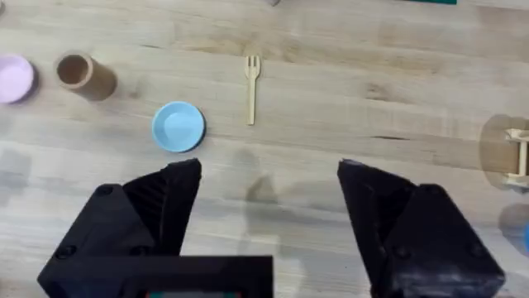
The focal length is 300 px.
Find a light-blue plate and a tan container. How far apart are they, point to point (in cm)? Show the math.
Light-blue plate: pixel (178, 127), depth ≈ 46.3 cm
Tan container: pixel (81, 74), depth ≈ 45.8 cm
Gap across the image ≈ 16.7 cm
Depth gap = 46.3 - 45.8 = 0.5 cm
Distance = sqrt(gap across the image^2 + depth gap^2) = sqrt(16.7^2 + 0.5^2) = 16.7 cm
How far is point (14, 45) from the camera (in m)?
0.492
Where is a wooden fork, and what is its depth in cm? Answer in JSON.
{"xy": [251, 87], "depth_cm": 47.2}
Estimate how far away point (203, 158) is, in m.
0.461
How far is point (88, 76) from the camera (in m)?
0.422
